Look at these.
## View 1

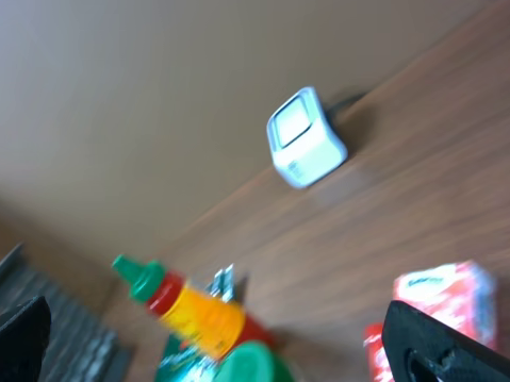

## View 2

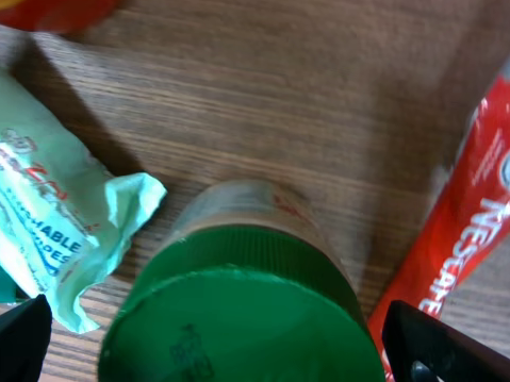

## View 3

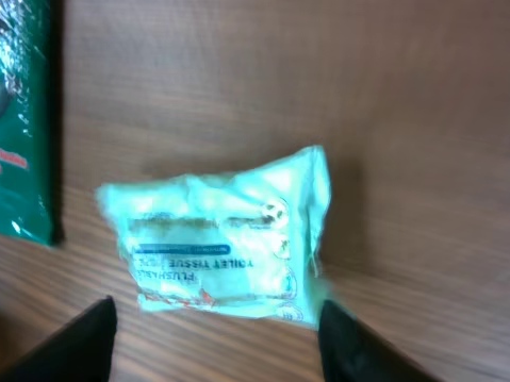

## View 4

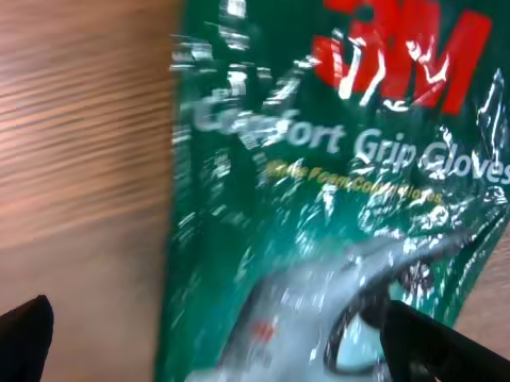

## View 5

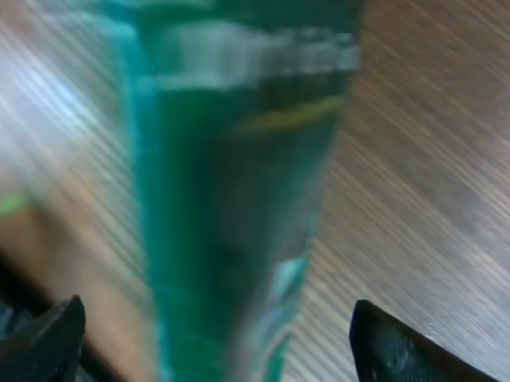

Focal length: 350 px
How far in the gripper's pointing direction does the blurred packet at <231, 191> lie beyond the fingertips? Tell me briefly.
The blurred packet at <231, 191> is 3.6 in ahead.
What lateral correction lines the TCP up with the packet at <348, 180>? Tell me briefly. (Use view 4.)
Probably 1.9 in to the right.
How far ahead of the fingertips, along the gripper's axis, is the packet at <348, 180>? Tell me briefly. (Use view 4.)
I'd say 1.8 in.
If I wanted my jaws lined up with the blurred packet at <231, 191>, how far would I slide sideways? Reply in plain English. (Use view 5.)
Roughly 0.3 in to the right for the blurred packet at <231, 191>.
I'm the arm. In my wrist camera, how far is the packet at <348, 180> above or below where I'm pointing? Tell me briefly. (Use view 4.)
Estimate: 0.8 in up.
